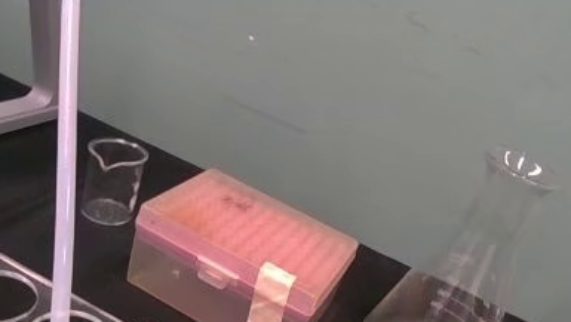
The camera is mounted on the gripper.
How wide does the hand have to open to take the pink tip box? [meters] -> 0.119
please estimate depth for the pink tip box
[meters] -> 0.326
